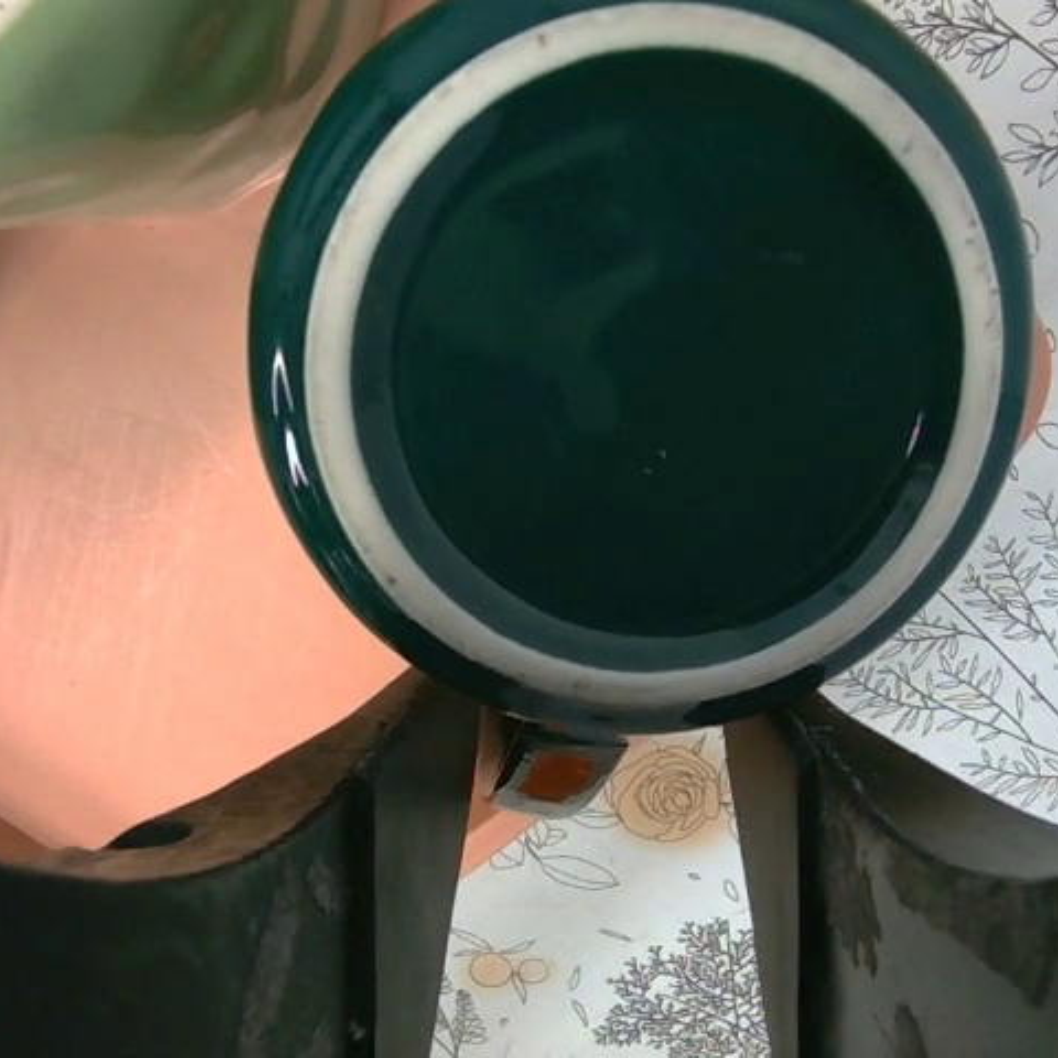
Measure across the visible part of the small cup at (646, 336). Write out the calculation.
Actual span ≈ 7.7 cm
Endpoints: (289, 510), (998, 165)
Apparent span = √((998 − 289)² + (510 − 165)²) = 788 px
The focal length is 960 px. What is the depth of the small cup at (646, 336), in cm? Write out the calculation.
Distance from the camera = focal length × actual span ÷ apparent span = 960 × 7.7 ÷ 788 = 9.4 cm
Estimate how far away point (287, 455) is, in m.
0.092
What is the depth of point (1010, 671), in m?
0.231
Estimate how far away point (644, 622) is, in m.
0.103
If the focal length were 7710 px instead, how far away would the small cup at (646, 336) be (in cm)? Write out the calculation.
Distance from the camera = focal length × actual span ÷ apparent span = 7710 × 7.7 ÷ 788 = 75.3 cm
